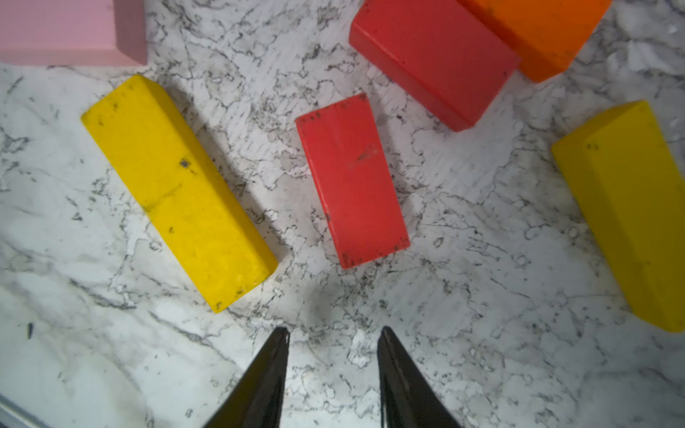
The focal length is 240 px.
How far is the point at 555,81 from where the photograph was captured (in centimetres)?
10.6

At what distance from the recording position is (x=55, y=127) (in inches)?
4.26

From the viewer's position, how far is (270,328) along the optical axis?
117 millimetres

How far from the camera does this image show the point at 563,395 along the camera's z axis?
0.393 feet

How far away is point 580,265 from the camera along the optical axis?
11.4cm

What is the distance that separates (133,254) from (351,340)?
0.11 metres

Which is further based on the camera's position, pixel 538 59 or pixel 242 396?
pixel 538 59

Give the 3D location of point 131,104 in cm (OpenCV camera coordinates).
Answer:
(-7.8, -3.7, 9.2)

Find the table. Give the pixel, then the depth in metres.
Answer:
[482, 259], 0.114 metres

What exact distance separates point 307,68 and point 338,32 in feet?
0.06

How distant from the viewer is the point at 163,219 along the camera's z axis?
0.317ft

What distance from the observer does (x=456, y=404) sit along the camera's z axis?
0.12 m

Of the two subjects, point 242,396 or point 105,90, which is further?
point 105,90

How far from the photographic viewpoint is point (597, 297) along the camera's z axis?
115 mm

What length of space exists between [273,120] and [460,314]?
12.3 centimetres

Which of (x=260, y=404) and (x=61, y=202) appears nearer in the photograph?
(x=260, y=404)

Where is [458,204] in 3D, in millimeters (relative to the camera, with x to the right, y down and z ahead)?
(58, -2, 111)

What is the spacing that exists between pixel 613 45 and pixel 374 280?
143 mm
